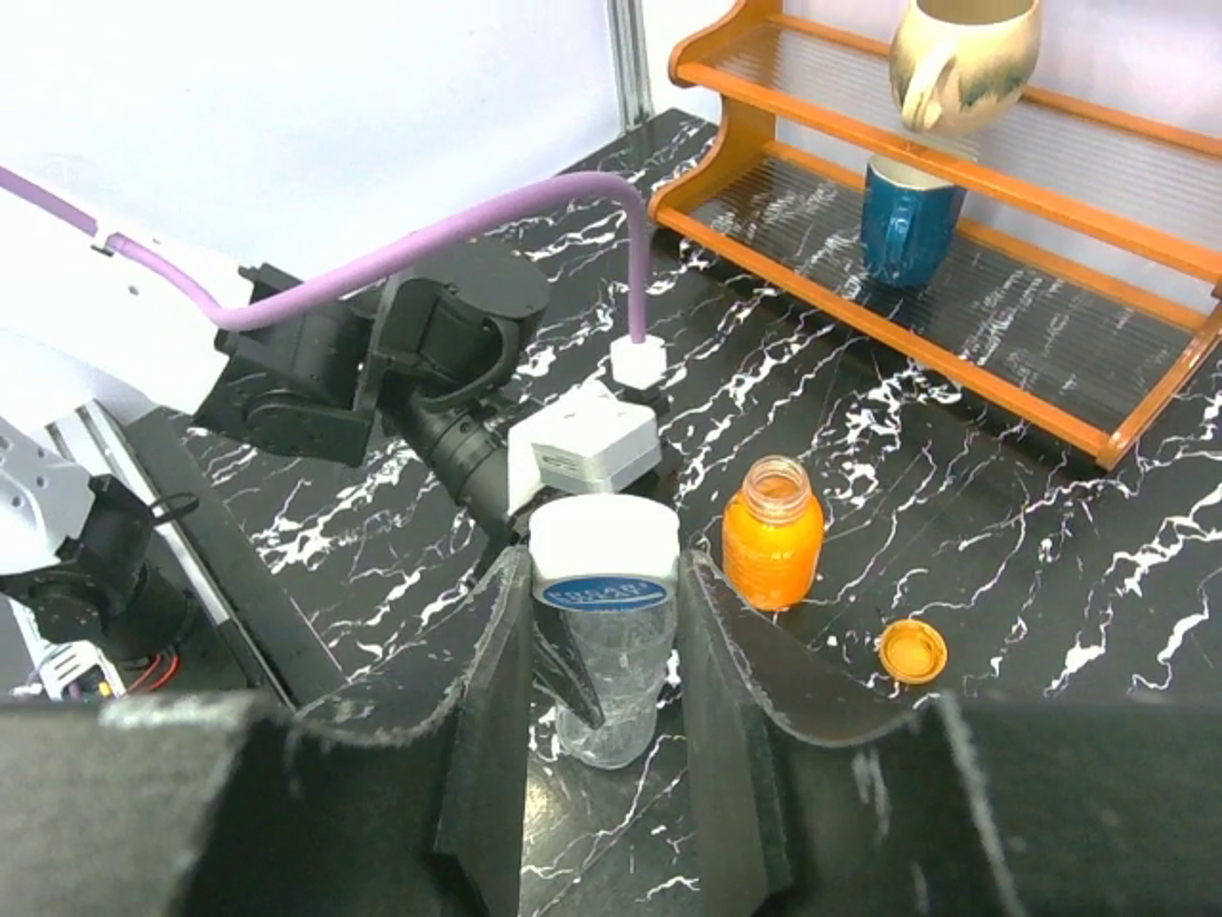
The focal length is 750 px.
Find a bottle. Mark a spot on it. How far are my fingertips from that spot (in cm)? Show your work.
Where the fingertips would meet: at (609, 564), depth ≈ 14.9 cm
Bottle: at (774, 516), depth ≈ 44.6 cm
Ahead = object depth - fingertip depth = 44.6 - 14.9 = 29.7 cm
Right of the fingertips ≈ 9.5 cm
Down from the fingertips ≈ 1.1 cm
Straight-line distance = √(ahead² + right² + down²) = √(29.7² + 9.5² + 1.1²) = 31.2 cm
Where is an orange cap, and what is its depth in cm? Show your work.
Pixel: (909, 648)
Edges: (890, 673), (935, 628)
Size in the image = √((935 - 890)² + (673 - 628)²) = 64 px
Actual size ≈ 4.2 cm
Depth = focal length · actual size / size in the image = 750 · 4.2 / 64 = 49.2 cm
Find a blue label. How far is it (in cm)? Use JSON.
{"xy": [583, 593], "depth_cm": 14.1}
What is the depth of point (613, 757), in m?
0.464
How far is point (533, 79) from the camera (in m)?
0.872
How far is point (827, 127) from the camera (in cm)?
60.5
